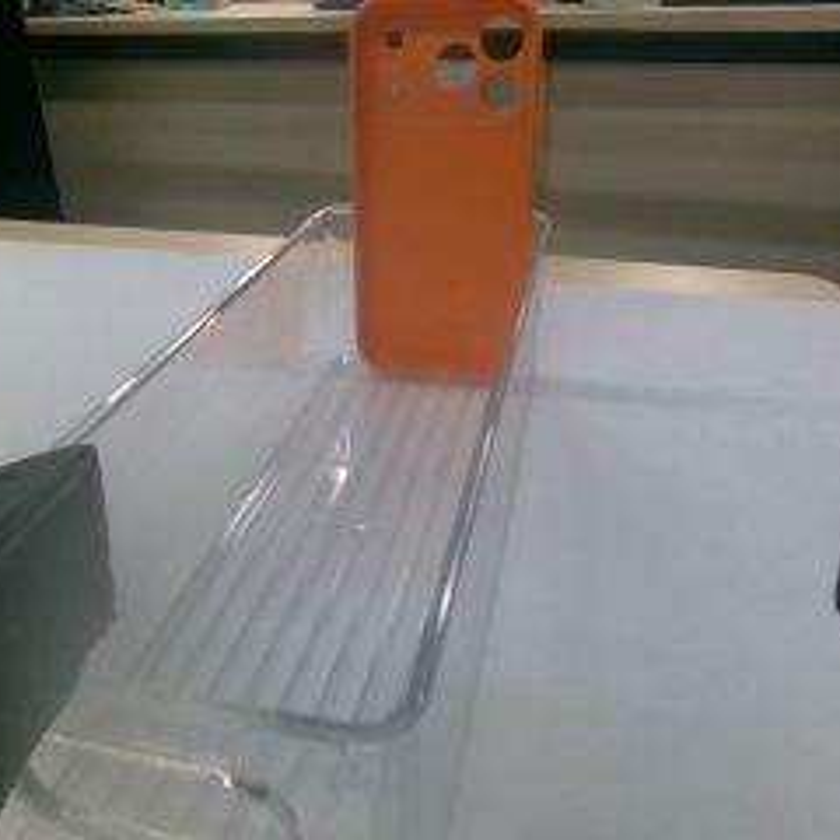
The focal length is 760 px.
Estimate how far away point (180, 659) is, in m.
0.214
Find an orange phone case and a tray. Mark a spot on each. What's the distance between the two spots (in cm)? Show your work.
Orange phone case: pixel (446, 71), depth ≈ 30.0 cm
Tray: pixel (309, 474), depth ≈ 28.8 cm
Offset in the image plane ≈ 16.7 cm
Depth offset = 30.0 − 28.8 = 1.2 cm
Straight-line distance = √(offset in the image plane² + depth offset²) = √(16.7² + 1.2²) = 16.7 cm
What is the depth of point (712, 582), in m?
0.234
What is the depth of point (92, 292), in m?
0.456
